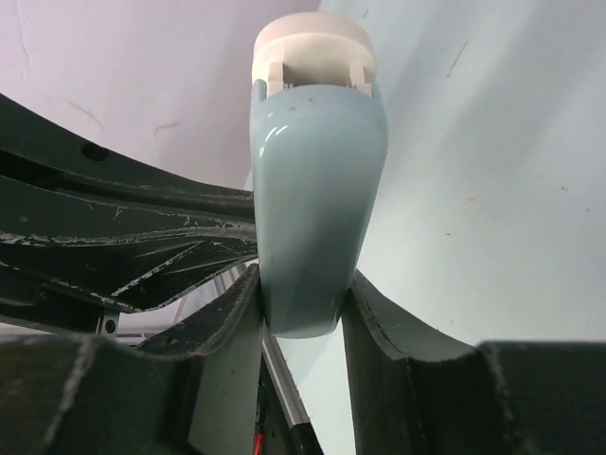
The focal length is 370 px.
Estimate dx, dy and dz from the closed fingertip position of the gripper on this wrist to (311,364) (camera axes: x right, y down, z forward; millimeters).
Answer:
(6, 109, 196)

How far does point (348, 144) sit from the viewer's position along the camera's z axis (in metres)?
0.07

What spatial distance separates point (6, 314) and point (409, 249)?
0.751 ft

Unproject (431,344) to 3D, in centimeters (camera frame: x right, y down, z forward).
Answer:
(2.4, 2.2, 7.1)

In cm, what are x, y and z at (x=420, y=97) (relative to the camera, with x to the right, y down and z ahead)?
(8.7, -10.2, 28.3)

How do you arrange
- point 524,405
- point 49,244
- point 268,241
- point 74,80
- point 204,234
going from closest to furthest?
point 524,405 < point 268,241 < point 49,244 < point 204,234 < point 74,80

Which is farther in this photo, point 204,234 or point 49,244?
point 204,234

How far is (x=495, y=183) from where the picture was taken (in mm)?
222

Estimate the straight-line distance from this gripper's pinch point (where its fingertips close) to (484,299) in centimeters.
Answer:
12.7

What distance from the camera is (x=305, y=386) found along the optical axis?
350mm

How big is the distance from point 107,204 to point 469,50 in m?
0.25

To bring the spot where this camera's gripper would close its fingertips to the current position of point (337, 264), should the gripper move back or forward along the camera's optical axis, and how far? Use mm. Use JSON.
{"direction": "back", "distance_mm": 46}

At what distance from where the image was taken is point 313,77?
0.286 feet

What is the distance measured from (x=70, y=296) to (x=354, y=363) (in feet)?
0.39

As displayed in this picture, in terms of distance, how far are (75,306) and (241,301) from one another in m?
0.10

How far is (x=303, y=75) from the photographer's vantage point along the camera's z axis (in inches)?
3.41

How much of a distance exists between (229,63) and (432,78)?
0.30m

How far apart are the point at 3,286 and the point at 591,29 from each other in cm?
28.8

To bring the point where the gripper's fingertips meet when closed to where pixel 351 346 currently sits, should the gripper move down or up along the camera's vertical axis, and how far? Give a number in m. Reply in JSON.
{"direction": "down", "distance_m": 0.020}

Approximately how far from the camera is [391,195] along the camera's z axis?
11.52 inches

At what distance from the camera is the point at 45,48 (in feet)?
1.33

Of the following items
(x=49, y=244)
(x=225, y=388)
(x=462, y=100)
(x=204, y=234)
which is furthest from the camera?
(x=462, y=100)

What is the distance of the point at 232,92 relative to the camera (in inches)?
20.04

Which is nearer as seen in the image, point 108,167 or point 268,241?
point 268,241

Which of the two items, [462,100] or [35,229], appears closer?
[35,229]

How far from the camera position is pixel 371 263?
0.30 m

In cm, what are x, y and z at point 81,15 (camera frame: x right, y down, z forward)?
(-24.6, -23.4, 40.0)
